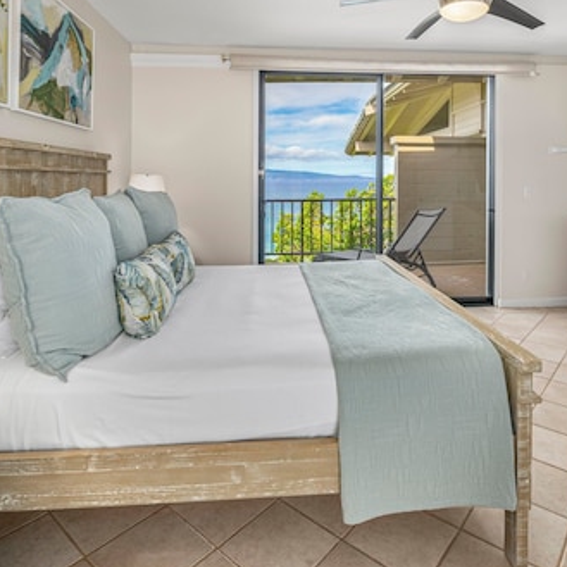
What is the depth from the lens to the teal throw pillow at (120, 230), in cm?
199.7
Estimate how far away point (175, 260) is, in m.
2.342
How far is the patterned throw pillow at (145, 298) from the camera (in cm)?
160.2
